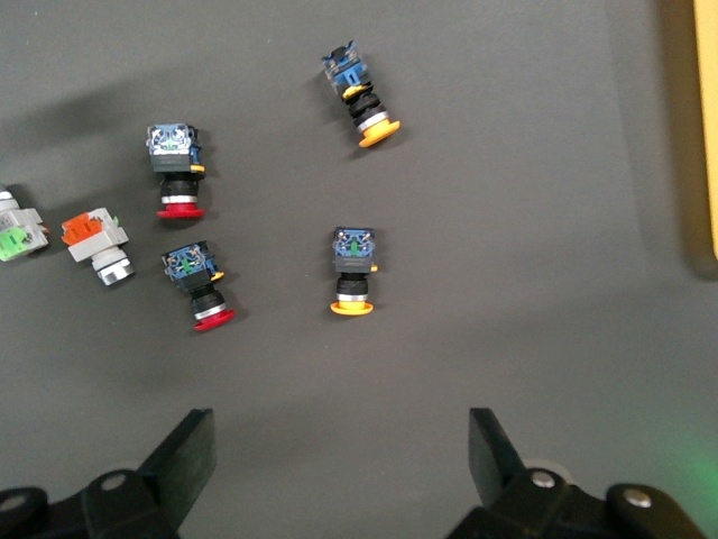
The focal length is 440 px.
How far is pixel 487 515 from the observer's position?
0.281ft

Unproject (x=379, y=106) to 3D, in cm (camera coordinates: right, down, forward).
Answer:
(1.5, -13.7, 35.9)

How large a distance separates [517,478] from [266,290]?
0.332 meters

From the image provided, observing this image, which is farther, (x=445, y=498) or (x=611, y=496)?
(x=445, y=498)

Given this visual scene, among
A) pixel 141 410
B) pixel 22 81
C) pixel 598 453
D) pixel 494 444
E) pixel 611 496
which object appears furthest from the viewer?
pixel 598 453

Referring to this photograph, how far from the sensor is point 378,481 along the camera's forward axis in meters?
0.458

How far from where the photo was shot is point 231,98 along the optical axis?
375 millimetres

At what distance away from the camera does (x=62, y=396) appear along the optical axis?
423 millimetres

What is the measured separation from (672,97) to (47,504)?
0.504 m

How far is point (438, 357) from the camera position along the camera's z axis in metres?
0.433

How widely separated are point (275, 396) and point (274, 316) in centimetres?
8.4

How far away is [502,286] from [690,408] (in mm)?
254

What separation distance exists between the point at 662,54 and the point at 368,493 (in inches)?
19.97

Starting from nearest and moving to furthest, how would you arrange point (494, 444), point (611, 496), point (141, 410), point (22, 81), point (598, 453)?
point (611, 496) → point (494, 444) → point (22, 81) → point (141, 410) → point (598, 453)

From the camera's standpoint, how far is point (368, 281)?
1.359 feet

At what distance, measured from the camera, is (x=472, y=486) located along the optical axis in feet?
1.521

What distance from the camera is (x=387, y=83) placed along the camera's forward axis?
379 mm

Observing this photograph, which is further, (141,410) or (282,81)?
(141,410)

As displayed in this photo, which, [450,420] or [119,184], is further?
[450,420]

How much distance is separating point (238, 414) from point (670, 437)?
46.0 centimetres

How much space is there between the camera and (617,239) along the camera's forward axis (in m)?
0.416

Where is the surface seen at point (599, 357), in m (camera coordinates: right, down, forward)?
(0.243, 0.088, 0.441)

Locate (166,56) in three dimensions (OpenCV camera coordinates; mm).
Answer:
(-166, -182, 366)
